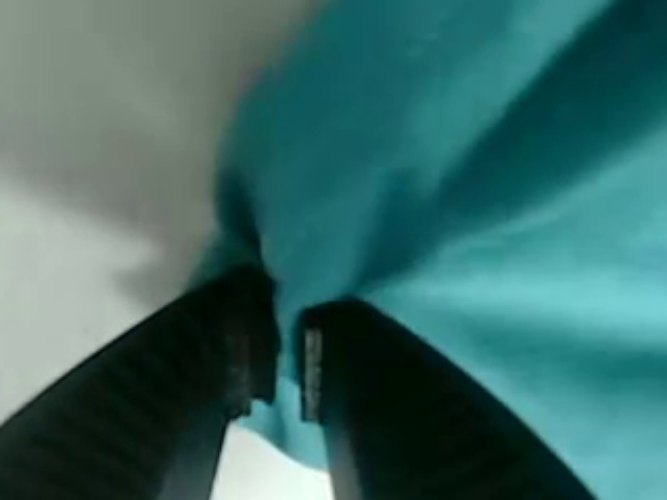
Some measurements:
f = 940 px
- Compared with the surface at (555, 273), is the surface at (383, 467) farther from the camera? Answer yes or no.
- No
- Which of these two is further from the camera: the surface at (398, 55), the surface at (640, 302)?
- The surface at (640, 302)
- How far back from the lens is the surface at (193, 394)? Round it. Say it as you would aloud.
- Eleven centimetres
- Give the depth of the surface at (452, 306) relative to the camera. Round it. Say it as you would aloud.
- Thirteen centimetres
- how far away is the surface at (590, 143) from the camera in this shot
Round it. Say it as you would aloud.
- Eleven centimetres
